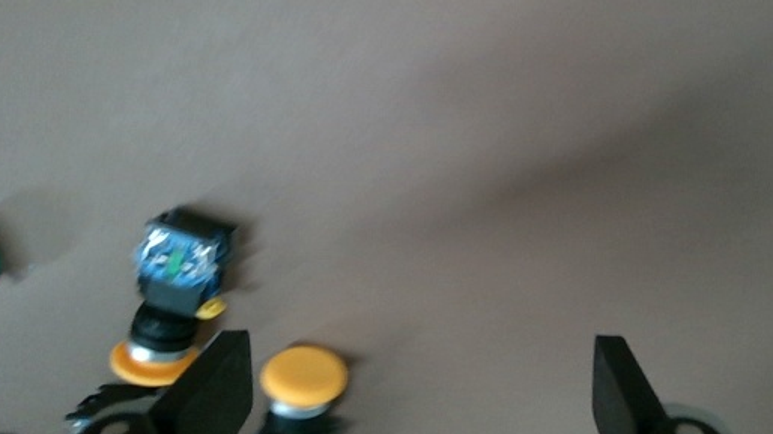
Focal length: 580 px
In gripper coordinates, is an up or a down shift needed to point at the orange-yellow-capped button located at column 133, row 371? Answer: For pointing at the orange-yellow-capped button located at column 133, row 371, the required vertical shift in the end effector's frame is down.
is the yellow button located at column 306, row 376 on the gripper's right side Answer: no
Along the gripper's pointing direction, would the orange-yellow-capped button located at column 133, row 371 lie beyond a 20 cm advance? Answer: no
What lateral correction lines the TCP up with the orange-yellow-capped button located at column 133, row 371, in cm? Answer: Roughly 14.2 cm left for the orange-yellow-capped button located at column 133, row 371.
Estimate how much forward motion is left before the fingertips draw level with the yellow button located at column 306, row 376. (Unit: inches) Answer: That'd be 4.3 in.
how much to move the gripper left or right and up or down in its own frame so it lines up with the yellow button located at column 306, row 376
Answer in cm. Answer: Aligning the claw with the yellow button located at column 306, row 376 in the tool frame takes 6.5 cm left and 7.0 cm down.
